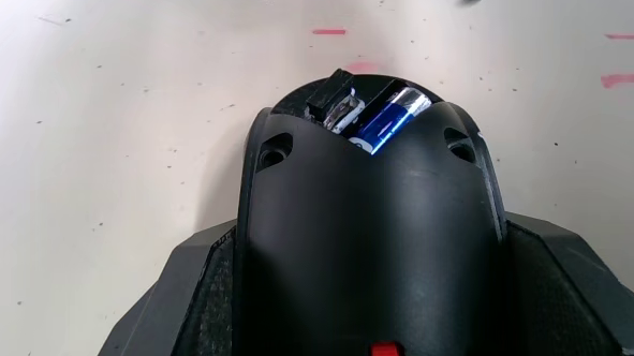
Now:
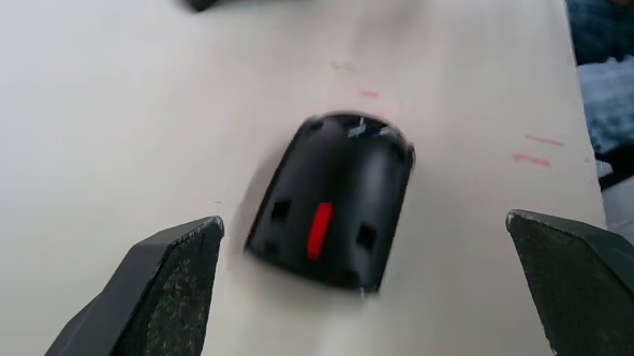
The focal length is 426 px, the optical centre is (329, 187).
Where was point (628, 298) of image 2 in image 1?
on the gripper
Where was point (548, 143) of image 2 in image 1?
out of view
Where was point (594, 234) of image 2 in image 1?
on the gripper
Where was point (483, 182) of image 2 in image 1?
[576, 145]
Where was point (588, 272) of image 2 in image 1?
on the gripper
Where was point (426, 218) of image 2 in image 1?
hidden
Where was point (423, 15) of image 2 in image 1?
out of view
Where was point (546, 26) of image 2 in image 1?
out of view
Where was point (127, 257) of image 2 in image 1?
on the gripper
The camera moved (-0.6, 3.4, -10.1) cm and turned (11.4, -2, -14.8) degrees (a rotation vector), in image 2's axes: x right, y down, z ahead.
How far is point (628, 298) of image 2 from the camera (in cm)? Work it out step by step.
Match in image 1: it moves with the camera, so can't triangulate
Estimated depth ≈ 6.3 cm
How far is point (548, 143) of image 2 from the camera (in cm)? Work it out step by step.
Match in image 1: out of view, so can't triangulate
Estimated depth ≈ 24.5 cm
